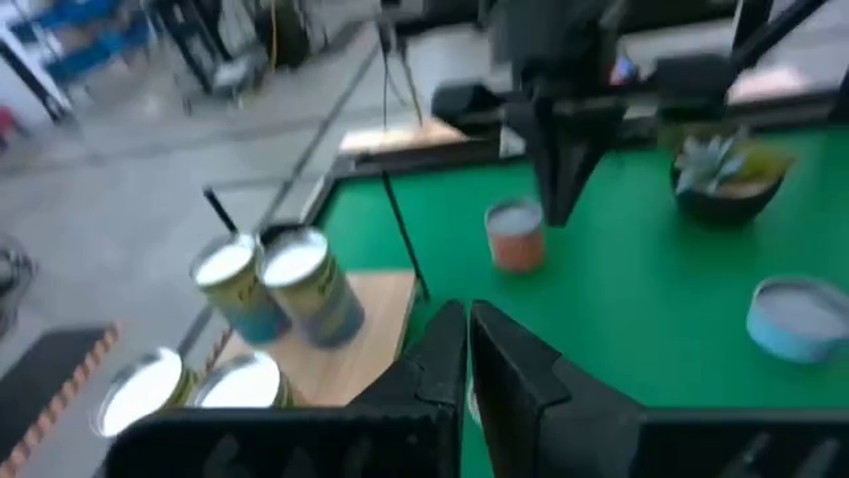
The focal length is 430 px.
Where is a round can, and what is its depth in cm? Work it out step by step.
Pixel: (151, 385)
Opposite edges: (98, 409), (188, 369)
Apparent size = √((188 - 98)² + (409 - 369)²) = 98 px
Real size ≈ 6.9 cm
Depth = focal length × real size / apparent size = 430 × 6.9 / 98 = 30.3 cm
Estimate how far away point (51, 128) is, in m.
4.738
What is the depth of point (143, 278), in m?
2.191
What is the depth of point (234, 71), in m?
4.009
